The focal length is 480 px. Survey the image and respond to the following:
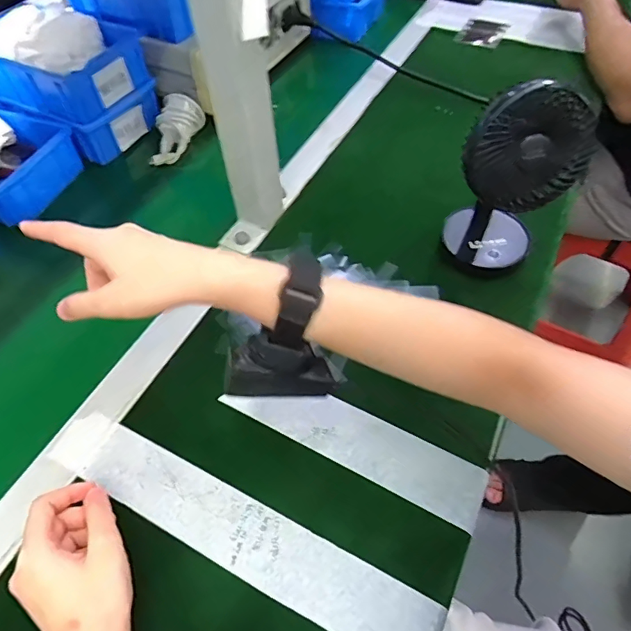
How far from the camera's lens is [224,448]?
0.403m

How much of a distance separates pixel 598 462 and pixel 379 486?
0.160m

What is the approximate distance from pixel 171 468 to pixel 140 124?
505 millimetres

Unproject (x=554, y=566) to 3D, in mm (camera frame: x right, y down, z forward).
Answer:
(538, 562, 1070)

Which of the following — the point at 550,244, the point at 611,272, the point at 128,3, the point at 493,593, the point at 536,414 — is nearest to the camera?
the point at 536,414

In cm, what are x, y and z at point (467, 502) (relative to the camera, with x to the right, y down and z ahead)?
(11.9, 14.6, 37.4)

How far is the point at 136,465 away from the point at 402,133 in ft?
1.929

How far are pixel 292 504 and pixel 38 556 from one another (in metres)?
0.175

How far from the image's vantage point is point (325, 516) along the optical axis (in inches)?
14.54

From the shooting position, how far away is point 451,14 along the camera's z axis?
84.8 cm

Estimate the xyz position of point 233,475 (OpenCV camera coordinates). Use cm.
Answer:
(-6.8, 13.1, 39.1)

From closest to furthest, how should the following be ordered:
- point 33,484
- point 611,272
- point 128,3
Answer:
point 33,484 < point 128,3 < point 611,272

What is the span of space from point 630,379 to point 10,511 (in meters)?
0.458

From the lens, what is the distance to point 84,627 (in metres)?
0.295

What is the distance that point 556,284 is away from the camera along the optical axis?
167.0 cm

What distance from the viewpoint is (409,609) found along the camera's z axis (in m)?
0.334

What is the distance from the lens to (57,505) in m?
0.347

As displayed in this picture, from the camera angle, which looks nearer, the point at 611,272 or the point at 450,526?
the point at 450,526

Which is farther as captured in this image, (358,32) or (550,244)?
(358,32)

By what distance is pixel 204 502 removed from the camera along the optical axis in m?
0.380

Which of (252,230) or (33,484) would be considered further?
(252,230)

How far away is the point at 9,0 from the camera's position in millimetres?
967

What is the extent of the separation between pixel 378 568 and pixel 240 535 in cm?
10.6
